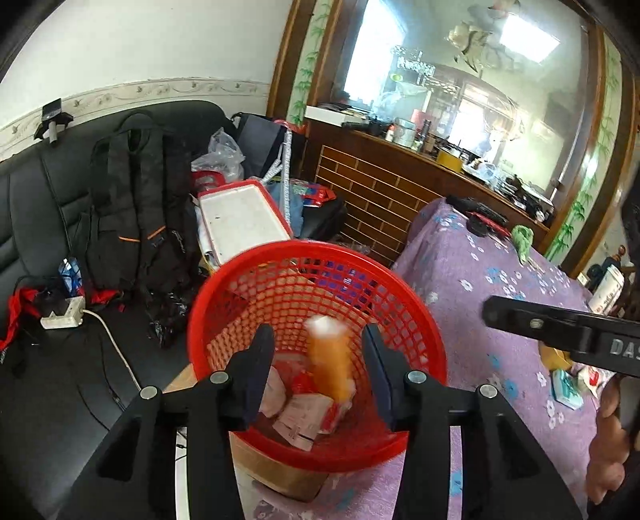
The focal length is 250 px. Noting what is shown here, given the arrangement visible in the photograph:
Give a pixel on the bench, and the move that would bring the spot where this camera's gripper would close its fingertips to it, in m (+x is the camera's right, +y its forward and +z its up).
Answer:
[480,280], offset (0.279, 0.226, 0.010)

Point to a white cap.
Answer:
[326, 325]

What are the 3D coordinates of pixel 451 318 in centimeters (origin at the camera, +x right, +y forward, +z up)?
(16.3, 26.5, -6.4)

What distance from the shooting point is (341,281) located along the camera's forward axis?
25.8 cm

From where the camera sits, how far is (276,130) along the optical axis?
0.873 metres

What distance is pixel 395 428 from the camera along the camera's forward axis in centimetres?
6.3

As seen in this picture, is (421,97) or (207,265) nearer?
(207,265)

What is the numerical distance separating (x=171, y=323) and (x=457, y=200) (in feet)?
2.731

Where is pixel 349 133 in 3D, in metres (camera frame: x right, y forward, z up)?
(0.134, 0.945, 0.569)

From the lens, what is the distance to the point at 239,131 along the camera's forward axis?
0.881 m

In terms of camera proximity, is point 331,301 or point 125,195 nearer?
point 331,301

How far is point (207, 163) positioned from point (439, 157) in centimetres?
86.3

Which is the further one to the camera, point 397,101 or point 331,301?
point 397,101

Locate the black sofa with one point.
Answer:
(40, 200)

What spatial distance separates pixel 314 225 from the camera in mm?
892

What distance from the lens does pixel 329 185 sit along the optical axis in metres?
1.114

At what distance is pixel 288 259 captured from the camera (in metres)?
0.235

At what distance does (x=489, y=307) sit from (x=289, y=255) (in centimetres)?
17.6

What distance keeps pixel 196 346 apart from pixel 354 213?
1.031 m

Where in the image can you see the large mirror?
(460, 80)

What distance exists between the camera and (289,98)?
1116 mm
